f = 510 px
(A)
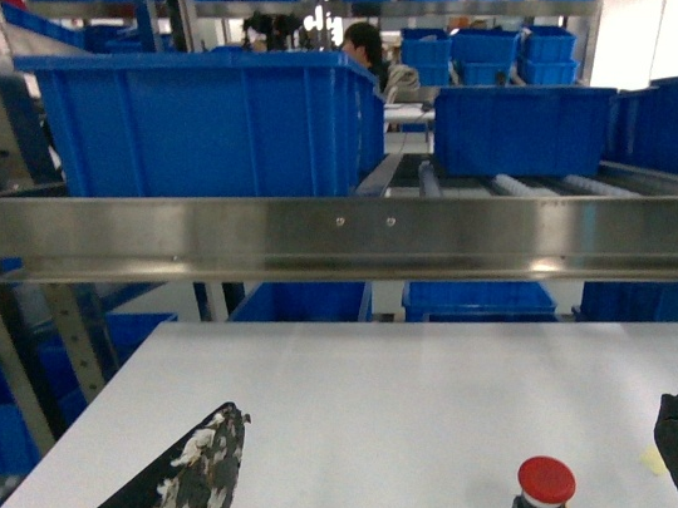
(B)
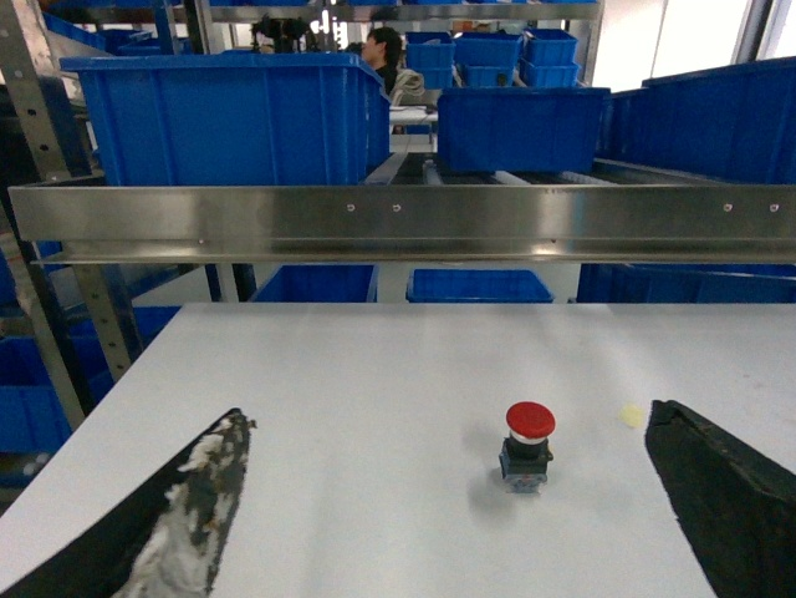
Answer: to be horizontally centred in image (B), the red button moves left.
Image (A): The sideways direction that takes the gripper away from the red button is left.
